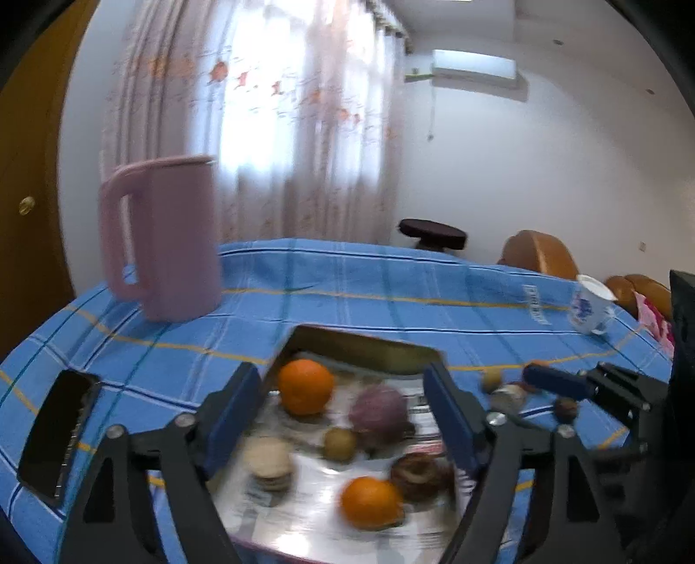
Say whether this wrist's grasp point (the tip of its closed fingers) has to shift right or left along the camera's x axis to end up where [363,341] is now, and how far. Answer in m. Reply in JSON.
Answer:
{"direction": "right", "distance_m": 0.022}

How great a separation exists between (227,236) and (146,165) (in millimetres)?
897

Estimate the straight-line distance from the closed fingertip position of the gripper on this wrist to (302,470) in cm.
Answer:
9.9

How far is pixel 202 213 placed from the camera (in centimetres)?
29.0

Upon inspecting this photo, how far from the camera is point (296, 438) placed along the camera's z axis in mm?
185

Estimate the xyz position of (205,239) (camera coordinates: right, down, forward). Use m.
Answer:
(-0.175, -0.075, 0.309)

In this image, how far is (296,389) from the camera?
0.19m

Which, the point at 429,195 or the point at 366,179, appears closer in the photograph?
the point at 366,179

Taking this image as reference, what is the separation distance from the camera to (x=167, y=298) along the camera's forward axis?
289 mm

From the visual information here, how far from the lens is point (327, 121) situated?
129.4 cm

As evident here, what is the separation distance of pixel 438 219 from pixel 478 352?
7.817ft

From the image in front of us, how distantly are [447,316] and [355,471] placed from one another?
11.22 inches

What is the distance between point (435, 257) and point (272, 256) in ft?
0.93

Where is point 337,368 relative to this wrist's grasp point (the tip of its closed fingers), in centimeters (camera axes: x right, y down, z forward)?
(-0.2, 3.8, 13.2)

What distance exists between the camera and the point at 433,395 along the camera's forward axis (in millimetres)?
102

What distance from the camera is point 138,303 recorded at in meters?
0.32

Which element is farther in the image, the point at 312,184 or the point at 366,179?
the point at 366,179

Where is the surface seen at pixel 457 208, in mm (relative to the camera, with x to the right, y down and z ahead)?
(1126, -847, 2279)

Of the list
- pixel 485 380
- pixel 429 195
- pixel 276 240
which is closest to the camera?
pixel 485 380

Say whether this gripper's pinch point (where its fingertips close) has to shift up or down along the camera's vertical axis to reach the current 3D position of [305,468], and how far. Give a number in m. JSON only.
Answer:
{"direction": "down", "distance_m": 0.089}

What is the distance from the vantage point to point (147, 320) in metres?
0.29

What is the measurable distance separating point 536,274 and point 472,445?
0.56m

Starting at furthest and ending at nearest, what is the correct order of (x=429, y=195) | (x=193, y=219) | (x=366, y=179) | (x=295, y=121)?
1. (x=429, y=195)
2. (x=366, y=179)
3. (x=295, y=121)
4. (x=193, y=219)

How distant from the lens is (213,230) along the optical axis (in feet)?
1.06

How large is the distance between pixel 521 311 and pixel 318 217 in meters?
1.30

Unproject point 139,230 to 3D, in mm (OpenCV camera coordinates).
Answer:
(-242, -81, 247)

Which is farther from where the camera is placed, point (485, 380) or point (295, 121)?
point (295, 121)
